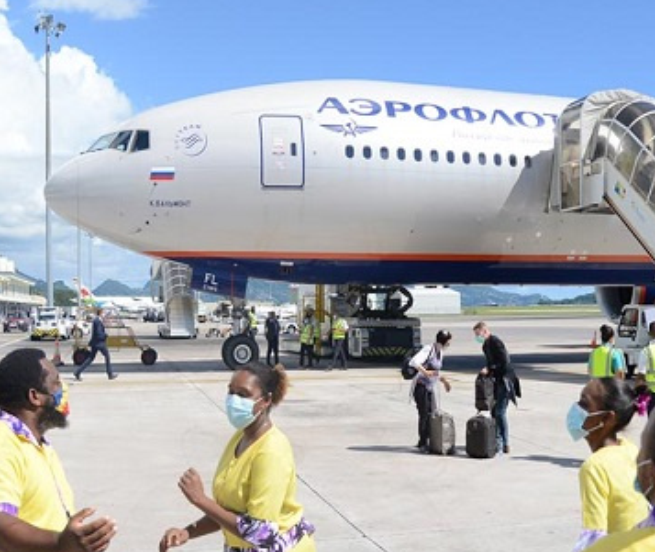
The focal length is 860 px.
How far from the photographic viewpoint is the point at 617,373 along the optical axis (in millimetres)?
10977

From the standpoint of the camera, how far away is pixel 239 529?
10.7 ft

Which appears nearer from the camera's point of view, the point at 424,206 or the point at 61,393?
the point at 61,393

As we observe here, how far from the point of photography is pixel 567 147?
62.2ft

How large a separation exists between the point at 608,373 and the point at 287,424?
4.47 meters

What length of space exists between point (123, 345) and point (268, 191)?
14.9 metres

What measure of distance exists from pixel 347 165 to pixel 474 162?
2898mm

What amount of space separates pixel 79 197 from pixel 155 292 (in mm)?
51533

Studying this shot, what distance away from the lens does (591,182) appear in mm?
17741

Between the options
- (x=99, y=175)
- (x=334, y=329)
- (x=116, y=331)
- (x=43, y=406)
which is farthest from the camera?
(x=116, y=331)

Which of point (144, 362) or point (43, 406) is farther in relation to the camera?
point (144, 362)

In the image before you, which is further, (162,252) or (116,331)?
(116,331)

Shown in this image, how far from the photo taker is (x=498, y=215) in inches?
750

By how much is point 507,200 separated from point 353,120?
3.88m

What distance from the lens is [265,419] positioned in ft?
11.6

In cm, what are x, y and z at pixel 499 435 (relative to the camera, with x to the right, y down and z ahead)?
(209, 194, 1037)

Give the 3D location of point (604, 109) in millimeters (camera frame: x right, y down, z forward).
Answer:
(5929, -3573, 18322)

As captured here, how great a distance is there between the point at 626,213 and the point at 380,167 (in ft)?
16.5

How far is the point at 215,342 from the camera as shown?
121ft

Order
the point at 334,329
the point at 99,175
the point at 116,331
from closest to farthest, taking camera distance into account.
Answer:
the point at 99,175, the point at 334,329, the point at 116,331

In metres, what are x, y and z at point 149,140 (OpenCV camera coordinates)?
(-3.57, -2.72, 17.57)

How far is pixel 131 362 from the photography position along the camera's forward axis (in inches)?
956

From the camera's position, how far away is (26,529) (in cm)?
254
